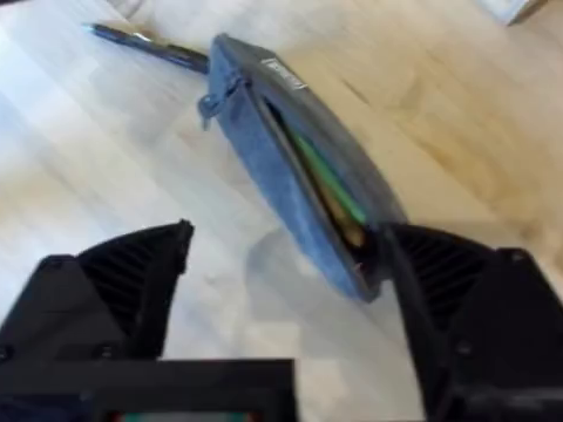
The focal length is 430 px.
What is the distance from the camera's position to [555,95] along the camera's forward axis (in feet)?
1.183

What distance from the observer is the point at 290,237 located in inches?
15.19

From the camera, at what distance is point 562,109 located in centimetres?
35.9

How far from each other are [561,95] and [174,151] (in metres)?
0.342

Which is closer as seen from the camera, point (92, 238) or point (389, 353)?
point (389, 353)

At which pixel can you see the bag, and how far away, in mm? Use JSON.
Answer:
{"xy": [304, 176], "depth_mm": 296}

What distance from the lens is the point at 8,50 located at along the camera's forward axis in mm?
435

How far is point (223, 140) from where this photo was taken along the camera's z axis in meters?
0.399

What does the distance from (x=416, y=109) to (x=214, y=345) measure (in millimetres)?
278

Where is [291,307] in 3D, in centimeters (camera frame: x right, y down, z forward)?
(0.9, 8.6, 38.3)

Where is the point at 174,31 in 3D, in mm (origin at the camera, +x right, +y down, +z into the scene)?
(-103, -174, 411)

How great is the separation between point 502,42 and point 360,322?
27.2 cm

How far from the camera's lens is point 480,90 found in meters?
0.369

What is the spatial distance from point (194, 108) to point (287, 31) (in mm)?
113

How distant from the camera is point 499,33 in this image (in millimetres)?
369

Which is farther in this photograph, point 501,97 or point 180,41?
point 180,41

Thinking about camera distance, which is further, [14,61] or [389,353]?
[14,61]

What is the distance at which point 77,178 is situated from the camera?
41.7 cm
